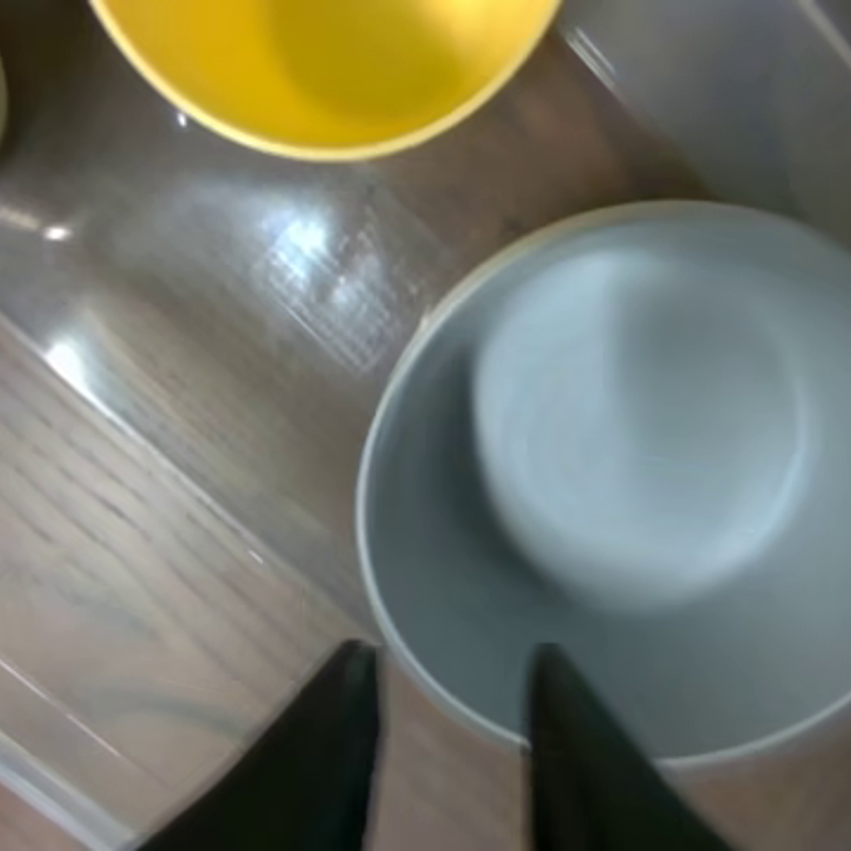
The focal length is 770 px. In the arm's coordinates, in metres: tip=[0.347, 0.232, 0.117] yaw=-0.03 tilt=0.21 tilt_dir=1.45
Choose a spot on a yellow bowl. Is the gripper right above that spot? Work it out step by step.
Yellow bowl: at (317, 79)
Where the gripper would land: (438, 485)
Error right in the image ≈ -0.030 m
Error up in the image ≈ 0.096 m
Image right, in the arm's axes = (cos(yaw), sin(yaw)) = (cos(-0.03), sin(-0.03)) = (1.000, -0.030)
Image up, in the arm's axes = (-sin(yaw), cos(yaw)) = (0.030, 1.000)
Move = error right × image right + error up × image up = -0.030 × (1.000, -0.030) + 0.096 × (0.030, 1.000) = (-0.027, 0.097) m
New position = tip + move = (0.347, 0.232) + (-0.027, 0.097) = (0.320, 0.329) m
Distance to move = √((-0.027)² + 0.097²) = 0.101 m
Lined up (within 0.02 m)? 0.101 ≥ 0.02, so no
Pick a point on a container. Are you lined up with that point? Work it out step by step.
Container: at (98, 625)
Where the gripper would land: (438, 485)
Error right in the image ≈ -0.104 m
Error up in the image ≈ -0.058 m
Image right, in the arm's axes = (cos(yaw), sin(yaw)) = (cos(-0.03), sin(-0.03)) = (1.000, -0.030)
Image up, in the arm's axes = (-sin(yaw), cos(yaw)) = (0.030, 1.000)
Move = error right × image right + error up × image up = -0.104 × (1.000, -0.030) + (-0.058) × (0.030, 1.000) = (-0.106, -0.055) m
New position = tip + move = (0.347, 0.232) + (-0.106, -0.055) = (0.241, 0.177) m
Distance to move = √((-0.106)² + (-0.055)²) = 0.119 m
Lined up (within 0.02 m)? 0.119 ≥ 0.02, so no
